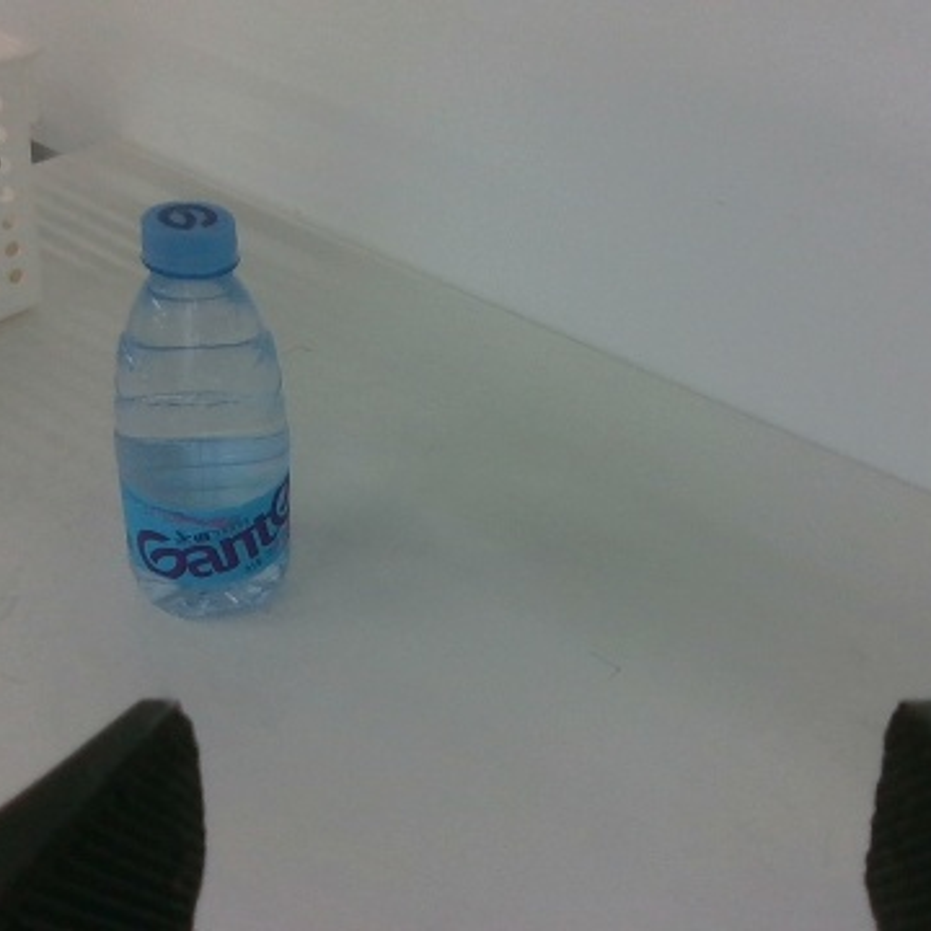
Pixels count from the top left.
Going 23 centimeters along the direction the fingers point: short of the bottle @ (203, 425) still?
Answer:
yes
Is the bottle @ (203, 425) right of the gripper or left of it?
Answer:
Compared with the jaws, the bottle @ (203, 425) is off to the left.
